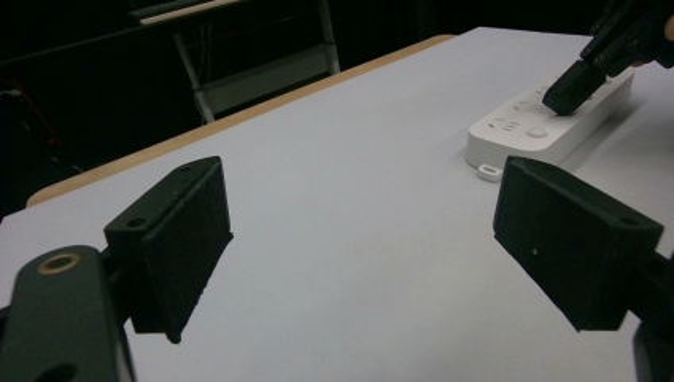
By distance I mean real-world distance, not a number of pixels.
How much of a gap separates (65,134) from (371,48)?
1659mm

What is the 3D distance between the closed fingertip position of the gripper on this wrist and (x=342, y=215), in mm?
183

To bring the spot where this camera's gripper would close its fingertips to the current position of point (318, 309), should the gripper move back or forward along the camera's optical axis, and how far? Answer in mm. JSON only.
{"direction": "forward", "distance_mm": 110}

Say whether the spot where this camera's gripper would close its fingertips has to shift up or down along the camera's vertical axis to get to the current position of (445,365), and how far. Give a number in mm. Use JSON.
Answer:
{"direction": "down", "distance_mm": 89}

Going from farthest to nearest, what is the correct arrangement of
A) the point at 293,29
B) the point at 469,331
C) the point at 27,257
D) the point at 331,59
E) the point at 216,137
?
the point at 293,29
the point at 331,59
the point at 216,137
the point at 27,257
the point at 469,331

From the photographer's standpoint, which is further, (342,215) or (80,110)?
(80,110)

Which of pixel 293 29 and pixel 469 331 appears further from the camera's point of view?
pixel 293 29

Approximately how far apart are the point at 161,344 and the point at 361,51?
2.064 meters

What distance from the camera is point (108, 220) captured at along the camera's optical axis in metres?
0.355

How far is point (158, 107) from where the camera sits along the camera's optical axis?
180.5cm

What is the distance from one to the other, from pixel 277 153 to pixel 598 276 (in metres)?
0.366

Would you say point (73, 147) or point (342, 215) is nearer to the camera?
point (342, 215)

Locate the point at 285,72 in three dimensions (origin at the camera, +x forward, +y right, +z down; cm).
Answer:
(148.7, -22.4, -51.2)

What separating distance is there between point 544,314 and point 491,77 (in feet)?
1.274

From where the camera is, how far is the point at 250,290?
0.800 feet

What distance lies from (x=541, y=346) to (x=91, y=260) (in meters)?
0.202

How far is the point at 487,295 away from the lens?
208 millimetres

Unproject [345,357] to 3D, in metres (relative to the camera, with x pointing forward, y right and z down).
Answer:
(0.192, 0.005, 0.093)

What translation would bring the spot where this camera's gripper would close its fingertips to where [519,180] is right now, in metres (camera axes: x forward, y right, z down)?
(-0.016, 0.041, -0.005)

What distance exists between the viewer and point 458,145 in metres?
0.351

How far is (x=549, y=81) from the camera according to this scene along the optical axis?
1.191ft

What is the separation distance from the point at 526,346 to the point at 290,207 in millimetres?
208

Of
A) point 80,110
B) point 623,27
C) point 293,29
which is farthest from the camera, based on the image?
point 293,29

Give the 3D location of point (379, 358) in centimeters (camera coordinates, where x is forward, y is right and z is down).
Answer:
(18.8, 2.3, 9.2)

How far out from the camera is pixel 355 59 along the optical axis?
2.069 meters

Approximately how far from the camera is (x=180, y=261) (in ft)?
0.255

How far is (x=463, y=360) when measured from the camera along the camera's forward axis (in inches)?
7.07
